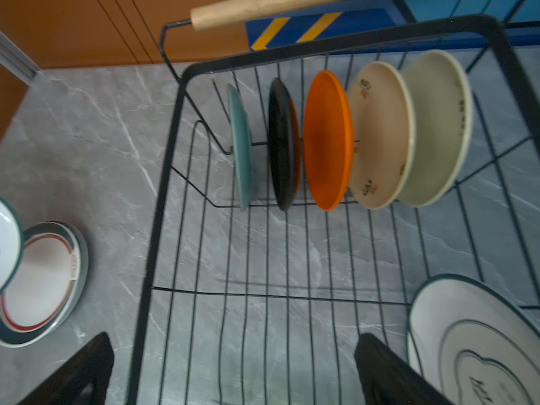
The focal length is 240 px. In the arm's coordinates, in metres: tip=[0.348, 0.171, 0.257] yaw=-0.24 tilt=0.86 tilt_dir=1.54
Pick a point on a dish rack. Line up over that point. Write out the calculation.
Dish rack: pixel (268, 285)
Going straight down, the gripper lands at: (281, 319)
Offset right in the picture ≈ -0.014 m
Offset up in the picture ≈ 0.040 m
Picture right, in the arm's axes = (cos(yaw), sin(yaw)) = (cos(-0.24), sin(-0.24)) = (0.971, -0.238)
Picture up, in the arm's axes = (-sin(yaw), cos(yaw)) = (0.238, 0.971)
Move = offset right * picture right + offset up * picture up = -0.014 * (0.971, -0.238) + 0.040 * (0.238, 0.971) = (-0.004, 0.042) m
New position = tip + move = (0.348, 0.171) + (-0.004, 0.042) = (0.344, 0.213) m
Distance to move = sqrt((-0.004)^2 + 0.042^2) = 0.042 m
Lined up already (within 0.02 m)? 0.042 >= 0.02, so no
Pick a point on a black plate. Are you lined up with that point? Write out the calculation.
Black plate: pixel (287, 181)
Going straight down, the gripper lands at: (281, 319)
Offset right in the picture ≈ 0.026 m
Offset up in the picture ≈ 0.131 m
Picture right, in the arm's axes = (cos(yaw), sin(yaw)) = (cos(-0.24), sin(-0.24)) = (0.971, -0.238)
Picture up, in the arm's axes = (-sin(yaw), cos(yaw)) = (0.238, 0.971)
Move = offset right * picture right + offset up * picture up = 0.026 * (0.971, -0.238) + 0.131 * (0.238, 0.971) = (0.056, 0.121) m
New position = tip + move = (0.348, 0.171) + (0.056, 0.121) = (0.404, 0.292) m
Distance to move = sqrt(0.056^2 + 0.121^2) = 0.133 m
Lined up (within 0.02 m)? 0.133 >= 0.02, so no
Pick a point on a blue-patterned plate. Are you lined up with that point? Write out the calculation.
Blue-patterned plate: pixel (237, 112)
Going straight down, the gripper lands at: (281, 319)
Offset right in the picture ≈ -0.020 m
Offset up in the picture ≈ 0.194 m
Picture right, in the arm's axes = (cos(yaw), sin(yaw)) = (cos(-0.24), sin(-0.24)) = (0.971, -0.238)
Picture up, in the arm's axes = (-sin(yaw), cos(yaw)) = (0.238, 0.971)
Move = offset right * picture right + offset up * picture up = -0.020 * (0.971, -0.238) + 0.194 * (0.238, 0.971) = (0.027, 0.193) m
New position = tip + move = (0.348, 0.171) + (0.027, 0.193) = (0.375, 0.364) m
Distance to move = sqrt(0.027^2 + 0.193^2) = 0.195 m
Lined up (within 0.02 m)? 0.195 >= 0.02, so no
